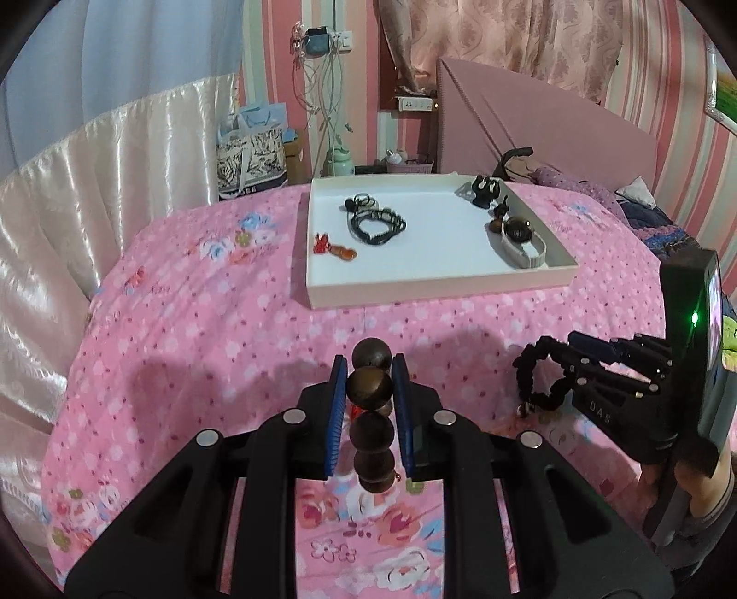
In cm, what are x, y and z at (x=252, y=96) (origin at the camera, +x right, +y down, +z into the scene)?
(-45.7, -77.9, 86.2)

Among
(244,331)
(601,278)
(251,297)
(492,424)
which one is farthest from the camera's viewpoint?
(601,278)

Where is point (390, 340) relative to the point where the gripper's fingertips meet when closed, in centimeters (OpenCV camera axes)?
(2.0, 0.7, 12.6)

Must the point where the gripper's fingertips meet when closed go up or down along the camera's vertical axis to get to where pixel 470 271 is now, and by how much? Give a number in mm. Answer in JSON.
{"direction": "up", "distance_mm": 62}

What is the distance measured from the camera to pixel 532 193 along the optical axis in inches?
18.67

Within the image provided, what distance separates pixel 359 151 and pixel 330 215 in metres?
0.882

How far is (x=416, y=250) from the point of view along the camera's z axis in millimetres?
343

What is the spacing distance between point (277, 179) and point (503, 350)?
741 mm

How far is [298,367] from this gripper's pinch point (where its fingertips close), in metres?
0.123

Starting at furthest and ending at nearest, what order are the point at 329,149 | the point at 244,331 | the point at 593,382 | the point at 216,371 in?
the point at 329,149 → the point at 244,331 → the point at 216,371 → the point at 593,382

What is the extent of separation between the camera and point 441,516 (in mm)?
148

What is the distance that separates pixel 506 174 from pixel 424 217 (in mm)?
919

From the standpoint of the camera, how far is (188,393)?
0.668ft

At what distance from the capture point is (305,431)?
70mm

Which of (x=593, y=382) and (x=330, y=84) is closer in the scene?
(x=593, y=382)

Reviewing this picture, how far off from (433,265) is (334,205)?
0.609 ft

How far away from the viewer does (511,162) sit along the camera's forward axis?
3.418 feet

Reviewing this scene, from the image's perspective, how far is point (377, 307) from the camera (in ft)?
0.929

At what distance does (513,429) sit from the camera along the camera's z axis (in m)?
0.190

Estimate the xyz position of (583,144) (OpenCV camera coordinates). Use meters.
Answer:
(1.176, -0.815, 1.057)

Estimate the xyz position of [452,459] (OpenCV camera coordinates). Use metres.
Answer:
(0.020, 0.039, 0.057)

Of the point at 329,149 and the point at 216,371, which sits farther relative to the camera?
the point at 329,149

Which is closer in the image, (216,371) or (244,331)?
(216,371)

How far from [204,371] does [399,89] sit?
3.930ft

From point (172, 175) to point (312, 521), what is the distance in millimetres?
653

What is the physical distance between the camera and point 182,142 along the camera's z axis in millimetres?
448

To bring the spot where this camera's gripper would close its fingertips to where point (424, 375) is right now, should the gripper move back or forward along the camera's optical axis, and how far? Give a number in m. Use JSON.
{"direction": "forward", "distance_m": 0.100}
